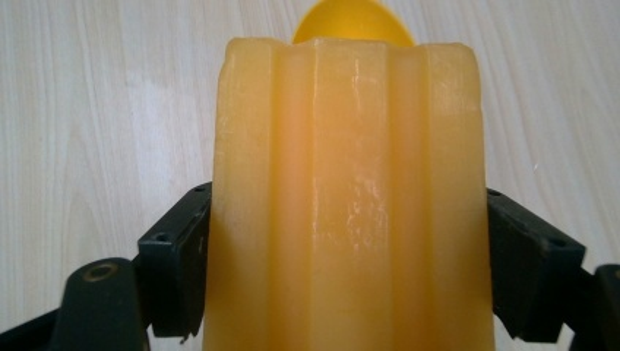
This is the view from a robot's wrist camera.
farther from camera: the spot at pixel (x=518, y=34) than the orange ribbed block at (x=350, y=198)? (Y/N)
Y
Quick check: how far is the spot at pixel (x=78, y=69) from the orange ribbed block at (x=350, y=198)? A rough figure will do.
around 0.23 meters
Looking at this photo, would you say the spot at pixel (x=285, y=218) is nearer to the camera than the spot at pixel (x=78, y=69)? (Y/N)
Y
Which one's further back, the spot at pixel (x=176, y=223) or the spot at pixel (x=70, y=82)?
the spot at pixel (x=70, y=82)
What's the camera depth reading for the spot at pixel (x=256, y=78)? A rough figure will do.
around 0.08 meters
